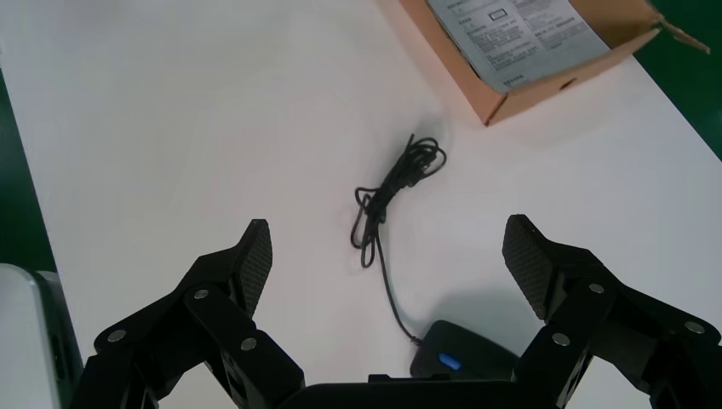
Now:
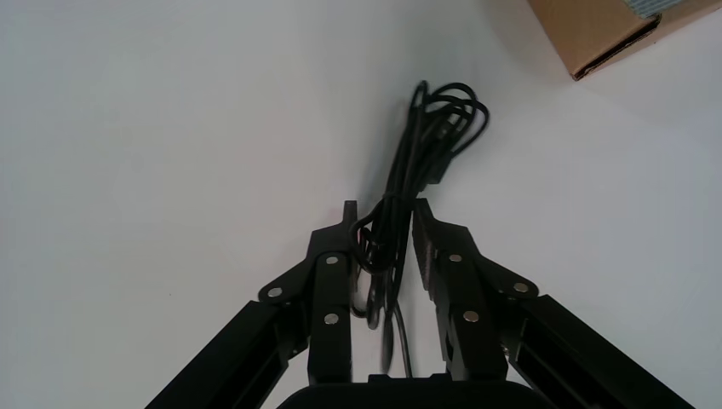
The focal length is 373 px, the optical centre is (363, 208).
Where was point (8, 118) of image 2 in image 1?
[200, 158]
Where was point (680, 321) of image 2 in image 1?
hidden
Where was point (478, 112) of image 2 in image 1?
[439, 153]
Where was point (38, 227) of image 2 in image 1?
[210, 209]
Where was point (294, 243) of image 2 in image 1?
[337, 219]
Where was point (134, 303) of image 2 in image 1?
hidden
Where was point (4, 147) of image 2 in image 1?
[197, 171]
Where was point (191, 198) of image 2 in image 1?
[285, 196]
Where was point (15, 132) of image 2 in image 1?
[202, 164]
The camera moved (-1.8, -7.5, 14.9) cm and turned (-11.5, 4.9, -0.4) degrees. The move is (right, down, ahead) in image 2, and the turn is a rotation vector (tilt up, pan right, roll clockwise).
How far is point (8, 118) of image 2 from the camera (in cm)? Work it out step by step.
Same point in image 1: (200, 158)
Lens distortion: small
With the camera's turn undone = (200, 158) rotated by (11.5, -4.9, 0.4) degrees = (151, 73)
Disparity in x = 151 - 8 = 143 px
Pixels from centre = 151 - 363 = -212 px
Depth = (focal length * move right - pixels from centre * move ahead) / disparity = (373 * (-1.8) - (-212) * 14.9) / 143 = (-671.4 - (-3158.8)) / 143 = 2487.4 / 143 = 17.4 cm
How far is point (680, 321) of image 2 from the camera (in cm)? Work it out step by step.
Same point in image 1: hidden, so can't triangulate
Estimated depth: about 20.2 cm
